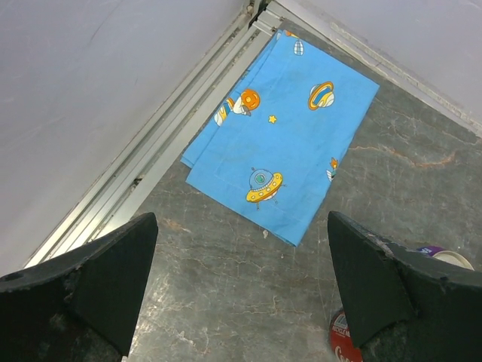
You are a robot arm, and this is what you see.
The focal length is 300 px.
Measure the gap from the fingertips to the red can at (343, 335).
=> Measured from the fingertips, the red can at (343, 335) is 25.4 centimetres away.
